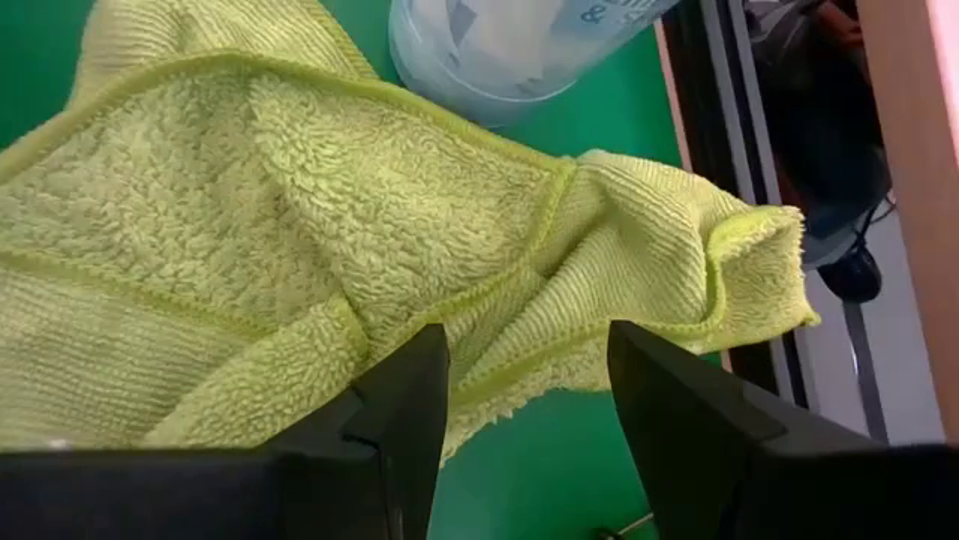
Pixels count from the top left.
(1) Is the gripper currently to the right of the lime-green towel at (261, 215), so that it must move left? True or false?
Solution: True.
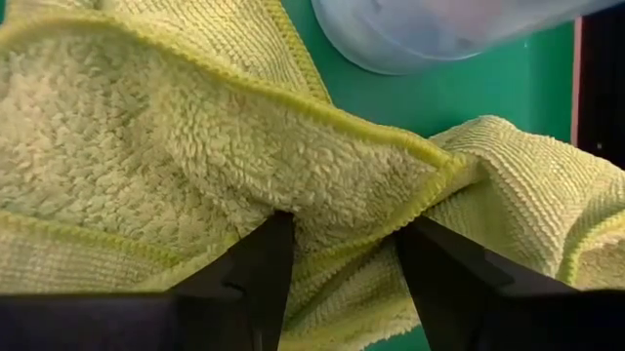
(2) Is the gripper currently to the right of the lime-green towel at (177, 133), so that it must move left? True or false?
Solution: True.
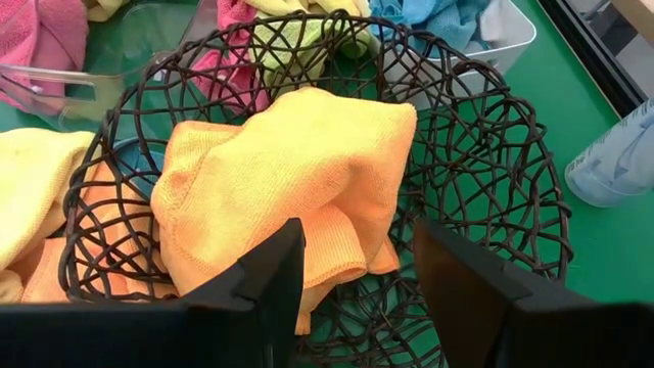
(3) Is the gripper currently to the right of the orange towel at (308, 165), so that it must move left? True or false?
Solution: True.
